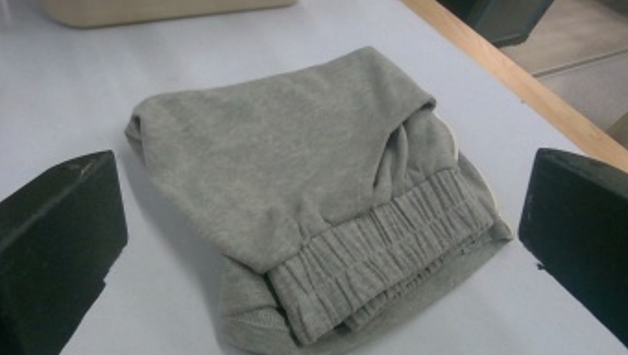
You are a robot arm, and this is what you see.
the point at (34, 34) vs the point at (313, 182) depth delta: 53 mm
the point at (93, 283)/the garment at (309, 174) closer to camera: the point at (93, 283)
